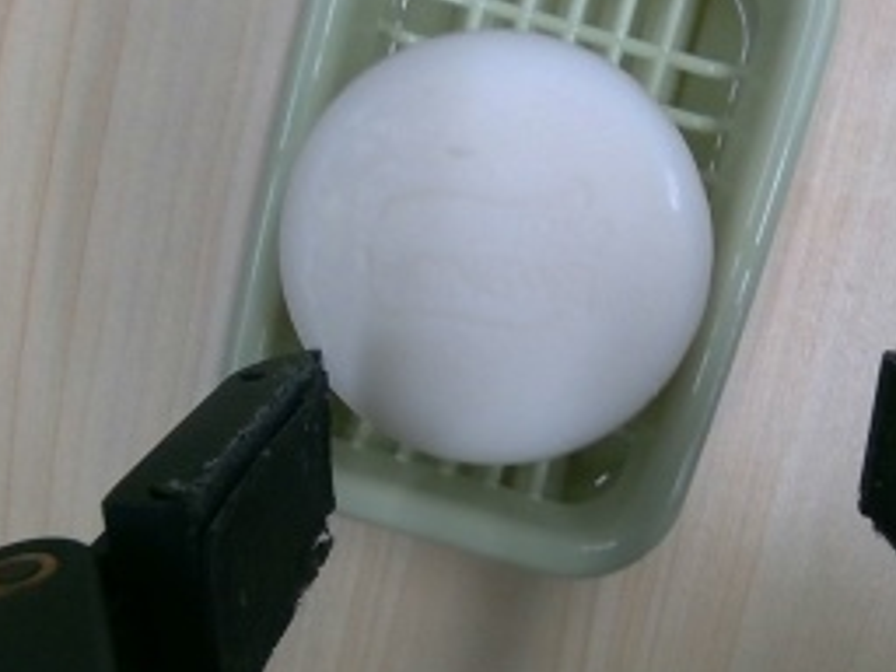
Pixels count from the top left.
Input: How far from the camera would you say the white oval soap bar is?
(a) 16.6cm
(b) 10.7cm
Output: b
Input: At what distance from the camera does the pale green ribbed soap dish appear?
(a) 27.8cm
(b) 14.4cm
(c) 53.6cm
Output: b
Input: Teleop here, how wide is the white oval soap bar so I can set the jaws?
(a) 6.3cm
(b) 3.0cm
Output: a
